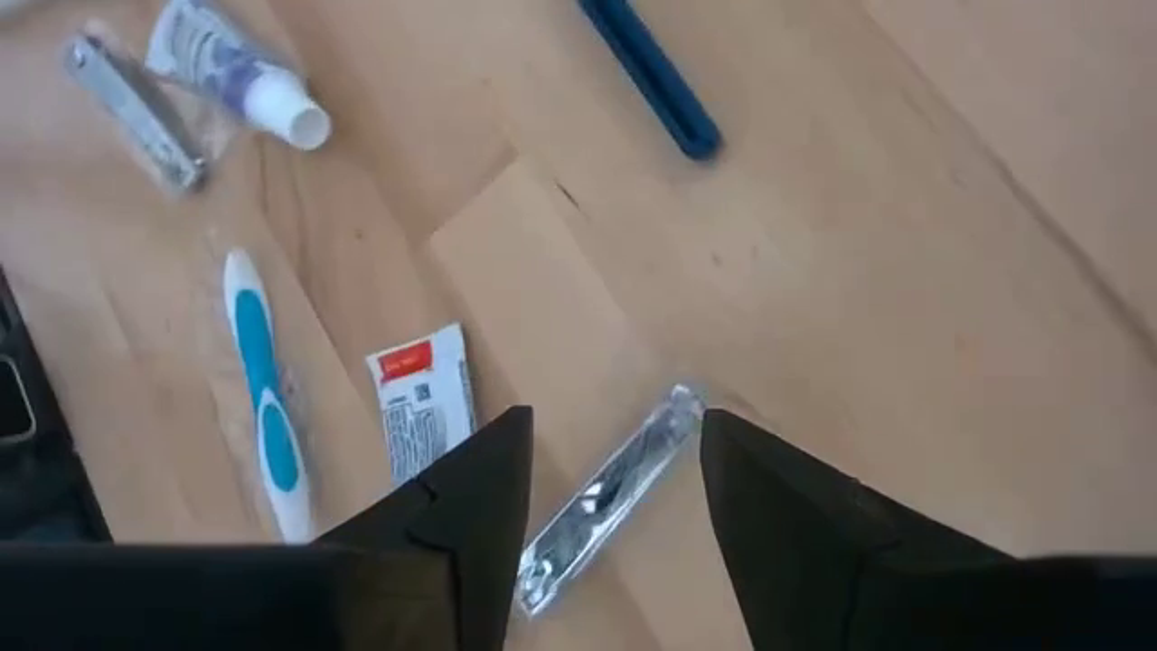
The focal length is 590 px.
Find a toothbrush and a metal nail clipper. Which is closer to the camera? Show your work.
Toothbrush: at (263, 391), depth ≈ 20.2 cm
Metal nail clipper: at (604, 487), depth ≈ 16.3 cm
Compare the depths: 16.3 < 20.2
Closer: metal nail clipper
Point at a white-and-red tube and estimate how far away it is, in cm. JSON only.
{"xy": [418, 407], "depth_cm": 18.0}
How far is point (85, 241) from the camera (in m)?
0.254
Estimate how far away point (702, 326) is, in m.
0.156
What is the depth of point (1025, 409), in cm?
12.9
